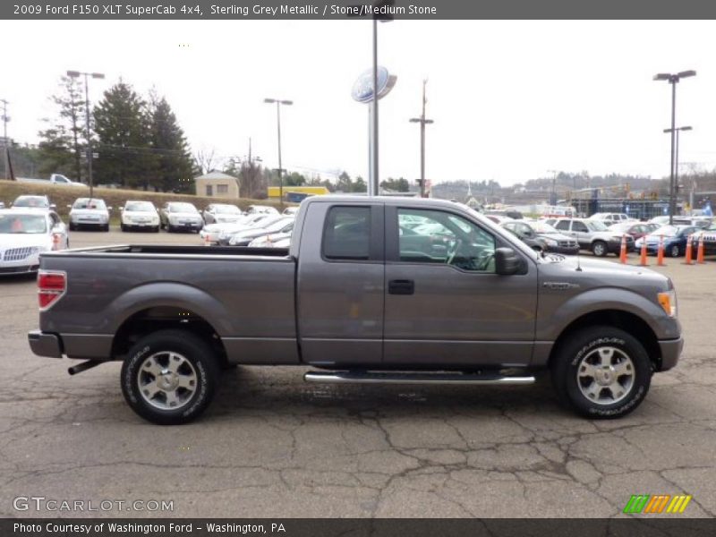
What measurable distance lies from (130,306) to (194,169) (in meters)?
75.2

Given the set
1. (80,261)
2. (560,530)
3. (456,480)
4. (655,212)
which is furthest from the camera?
(655,212)

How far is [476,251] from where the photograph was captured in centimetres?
479

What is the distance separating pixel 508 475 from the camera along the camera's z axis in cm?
382

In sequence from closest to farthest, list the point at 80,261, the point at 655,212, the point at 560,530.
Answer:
the point at 560,530 → the point at 80,261 → the point at 655,212

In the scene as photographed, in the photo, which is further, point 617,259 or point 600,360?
point 617,259

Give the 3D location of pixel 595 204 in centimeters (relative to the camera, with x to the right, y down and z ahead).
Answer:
(2976, -802, 7131)

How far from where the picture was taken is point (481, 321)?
4688 millimetres

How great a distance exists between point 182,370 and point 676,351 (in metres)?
4.15

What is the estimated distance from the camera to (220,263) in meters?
4.63

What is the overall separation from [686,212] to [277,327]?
267 ft

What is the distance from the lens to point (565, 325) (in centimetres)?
471

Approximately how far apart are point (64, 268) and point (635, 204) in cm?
7618

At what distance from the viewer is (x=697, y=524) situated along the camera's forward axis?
10.5 ft

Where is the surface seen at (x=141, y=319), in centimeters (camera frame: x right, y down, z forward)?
(-184, 43, 484)

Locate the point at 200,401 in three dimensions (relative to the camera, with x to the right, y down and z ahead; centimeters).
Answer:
(-130, 109, 467)

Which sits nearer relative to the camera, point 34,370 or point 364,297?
point 364,297

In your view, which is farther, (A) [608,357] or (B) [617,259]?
(B) [617,259]

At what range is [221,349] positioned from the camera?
16.7 ft

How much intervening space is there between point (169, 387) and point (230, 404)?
71 cm

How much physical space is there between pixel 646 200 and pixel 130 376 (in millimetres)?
77963

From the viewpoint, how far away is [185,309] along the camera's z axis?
4609 mm

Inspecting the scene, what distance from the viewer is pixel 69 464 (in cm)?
397
